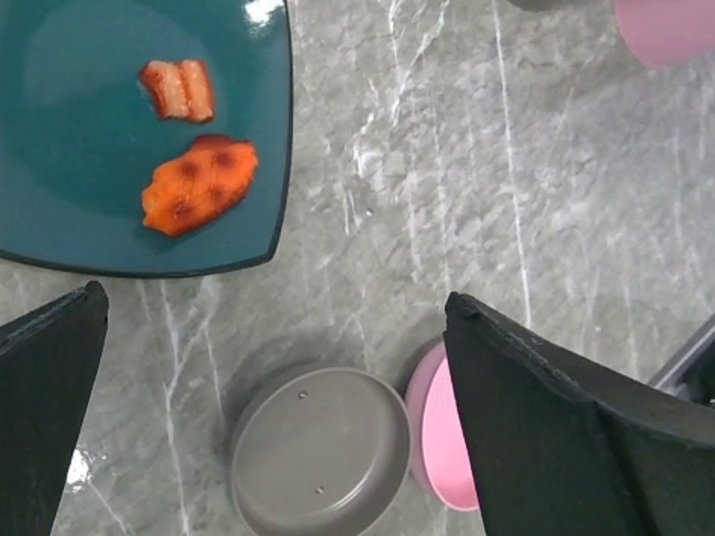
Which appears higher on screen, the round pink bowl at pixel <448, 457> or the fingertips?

the fingertips

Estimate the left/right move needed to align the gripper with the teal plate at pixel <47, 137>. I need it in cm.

left by 12.1 centimeters

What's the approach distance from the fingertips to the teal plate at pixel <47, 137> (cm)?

14.3 centimeters

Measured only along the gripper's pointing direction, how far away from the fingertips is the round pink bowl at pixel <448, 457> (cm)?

5.8 centimeters

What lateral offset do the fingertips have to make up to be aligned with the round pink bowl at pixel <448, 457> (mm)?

right by 108 millimeters

